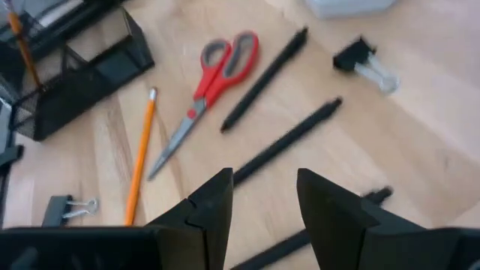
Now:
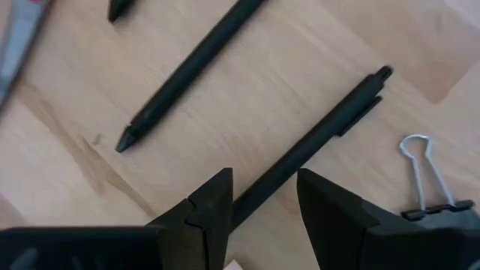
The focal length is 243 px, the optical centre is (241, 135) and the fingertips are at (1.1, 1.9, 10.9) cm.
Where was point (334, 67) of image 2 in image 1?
[347, 178]
